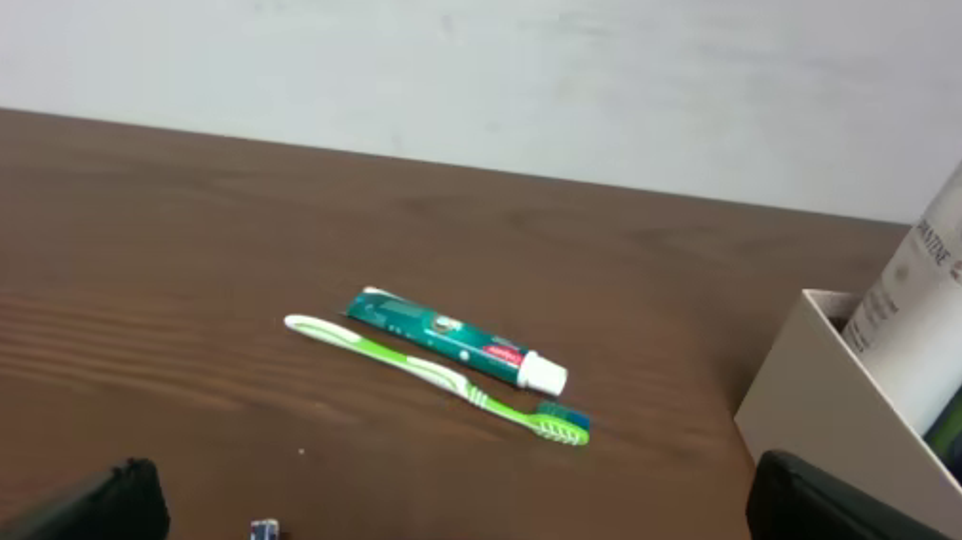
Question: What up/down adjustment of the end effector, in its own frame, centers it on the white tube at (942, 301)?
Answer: down 4.1 cm

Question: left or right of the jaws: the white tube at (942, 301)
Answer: right

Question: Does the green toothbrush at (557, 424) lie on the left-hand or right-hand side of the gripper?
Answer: right

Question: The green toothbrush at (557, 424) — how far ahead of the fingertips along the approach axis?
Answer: 18.3 cm

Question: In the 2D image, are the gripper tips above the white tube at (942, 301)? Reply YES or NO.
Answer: NO

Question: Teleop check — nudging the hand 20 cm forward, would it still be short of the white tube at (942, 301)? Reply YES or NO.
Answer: NO

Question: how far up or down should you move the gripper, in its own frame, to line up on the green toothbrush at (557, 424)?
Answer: down 14.4 cm

